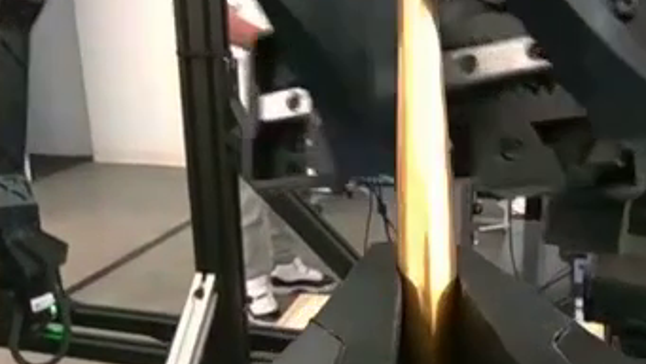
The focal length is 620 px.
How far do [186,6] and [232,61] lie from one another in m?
0.055

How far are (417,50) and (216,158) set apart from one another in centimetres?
43.8

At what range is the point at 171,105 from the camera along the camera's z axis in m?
4.282

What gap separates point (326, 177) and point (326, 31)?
0.192 feet

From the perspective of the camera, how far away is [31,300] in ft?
2.191

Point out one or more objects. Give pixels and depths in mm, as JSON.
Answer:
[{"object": "slim gold utensil", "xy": [417, 120], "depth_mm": 99}]

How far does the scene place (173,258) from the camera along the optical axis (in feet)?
9.991

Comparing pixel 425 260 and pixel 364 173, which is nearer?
pixel 425 260

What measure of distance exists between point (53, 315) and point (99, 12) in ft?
13.265

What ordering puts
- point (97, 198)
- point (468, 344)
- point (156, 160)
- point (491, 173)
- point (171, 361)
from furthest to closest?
point (156, 160)
point (97, 198)
point (171, 361)
point (491, 173)
point (468, 344)

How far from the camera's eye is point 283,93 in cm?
20.8

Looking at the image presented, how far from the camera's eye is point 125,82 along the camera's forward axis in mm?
4370

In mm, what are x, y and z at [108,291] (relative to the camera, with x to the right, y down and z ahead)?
(-909, 466, 2722)

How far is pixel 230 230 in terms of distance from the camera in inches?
21.78

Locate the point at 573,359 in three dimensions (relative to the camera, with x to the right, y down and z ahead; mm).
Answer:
(27, 19, 65)

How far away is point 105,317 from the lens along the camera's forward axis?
0.684m

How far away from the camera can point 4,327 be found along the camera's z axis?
665 mm

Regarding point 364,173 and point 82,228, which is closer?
point 364,173
